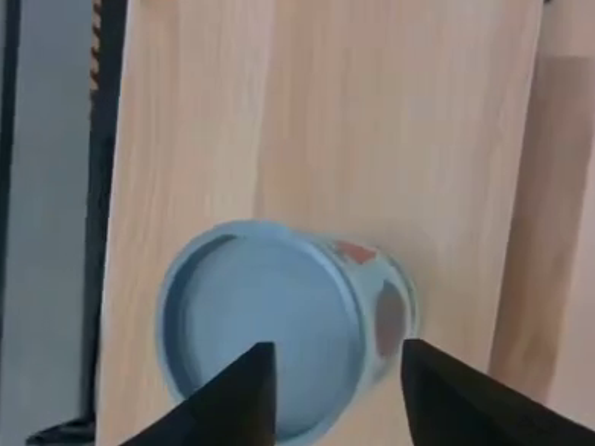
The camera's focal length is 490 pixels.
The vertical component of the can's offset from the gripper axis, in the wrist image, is 0.5 centimeters up.
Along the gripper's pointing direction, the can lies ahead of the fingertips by 3.7 centimeters.
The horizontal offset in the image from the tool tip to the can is 1.7 centimeters to the left.
